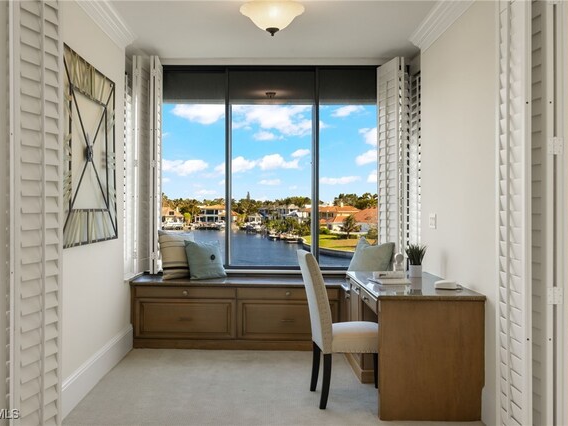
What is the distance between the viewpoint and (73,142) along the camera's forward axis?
295 cm

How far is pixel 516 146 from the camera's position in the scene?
7.80 feet

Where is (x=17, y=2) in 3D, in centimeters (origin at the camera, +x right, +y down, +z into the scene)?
(-112, -89, 200)

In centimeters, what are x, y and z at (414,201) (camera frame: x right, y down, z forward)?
(117, -10, 436)

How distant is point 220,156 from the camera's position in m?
4.76

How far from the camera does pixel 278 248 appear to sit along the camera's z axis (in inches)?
191

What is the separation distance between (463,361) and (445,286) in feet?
1.48

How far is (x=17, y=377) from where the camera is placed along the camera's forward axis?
201 centimetres

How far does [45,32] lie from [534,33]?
229cm

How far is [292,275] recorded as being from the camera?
4.70 meters

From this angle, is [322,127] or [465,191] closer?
[465,191]

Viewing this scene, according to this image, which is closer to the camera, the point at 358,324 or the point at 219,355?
the point at 358,324

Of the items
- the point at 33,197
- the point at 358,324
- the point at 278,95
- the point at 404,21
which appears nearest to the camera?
the point at 33,197

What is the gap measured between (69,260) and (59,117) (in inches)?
40.1

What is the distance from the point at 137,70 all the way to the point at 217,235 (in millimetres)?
1731

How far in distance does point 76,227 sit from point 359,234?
2755 mm

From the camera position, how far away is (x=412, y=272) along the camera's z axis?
10.7 feet

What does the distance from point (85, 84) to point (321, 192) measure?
7.99 feet

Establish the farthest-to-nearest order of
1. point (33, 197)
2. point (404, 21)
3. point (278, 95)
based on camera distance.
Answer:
point (278, 95)
point (404, 21)
point (33, 197)

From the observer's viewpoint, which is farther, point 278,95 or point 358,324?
point 278,95

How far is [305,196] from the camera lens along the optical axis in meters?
4.80

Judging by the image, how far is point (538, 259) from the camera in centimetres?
232

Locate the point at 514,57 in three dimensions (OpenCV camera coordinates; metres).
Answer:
(1.12, -0.76, 2.38)
